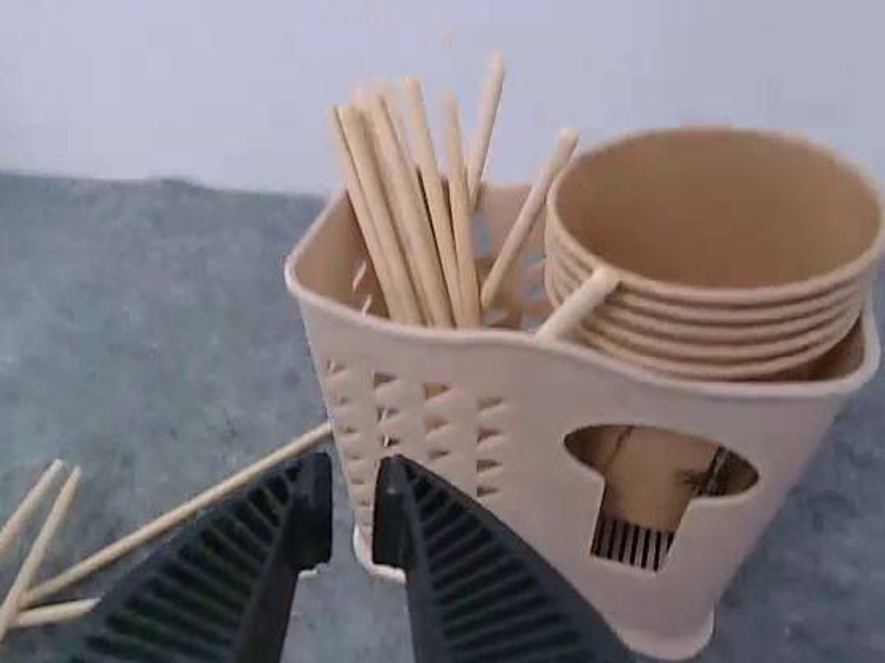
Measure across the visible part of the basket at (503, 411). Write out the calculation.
Real size: about 13.7 cm
Edge pixels: (315, 370), (789, 486)
Size in the image = sqrt((789 - 315)^2 + (486 - 370)^2) = 488 px
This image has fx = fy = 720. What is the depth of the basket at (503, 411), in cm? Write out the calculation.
Depth = focal length * real size / size in the image = 720 * 13.7 / 488 = 20.2 cm
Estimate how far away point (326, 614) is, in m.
0.293
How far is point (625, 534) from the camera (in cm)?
24.4
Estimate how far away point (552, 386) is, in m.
0.188
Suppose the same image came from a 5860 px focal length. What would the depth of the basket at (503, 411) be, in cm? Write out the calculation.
Depth = focal length * real size / size in the image = 5860 * 13.7 / 488 = 164.5 cm
